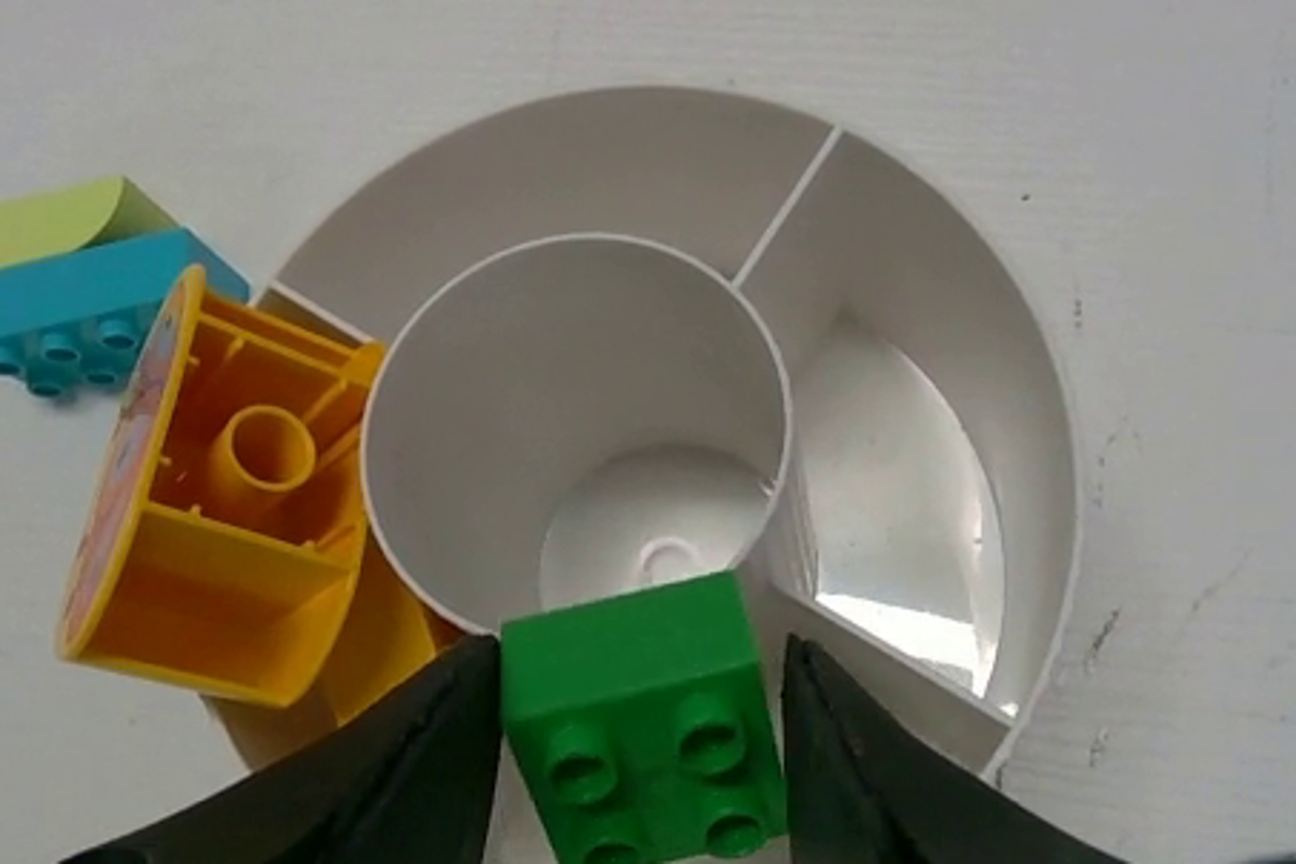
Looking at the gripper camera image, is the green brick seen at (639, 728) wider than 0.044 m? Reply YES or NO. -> NO
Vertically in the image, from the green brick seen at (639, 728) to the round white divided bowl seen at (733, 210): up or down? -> up
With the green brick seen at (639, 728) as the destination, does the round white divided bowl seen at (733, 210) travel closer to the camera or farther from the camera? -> closer
